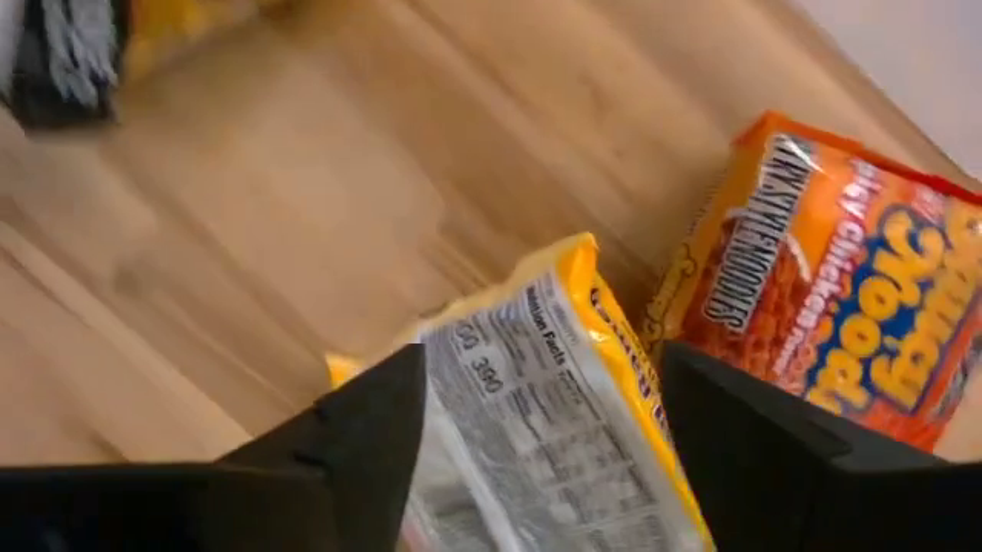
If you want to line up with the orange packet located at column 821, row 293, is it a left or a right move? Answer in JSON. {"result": "right"}
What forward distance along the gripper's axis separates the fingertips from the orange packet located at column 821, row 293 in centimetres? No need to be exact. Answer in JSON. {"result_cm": 5}
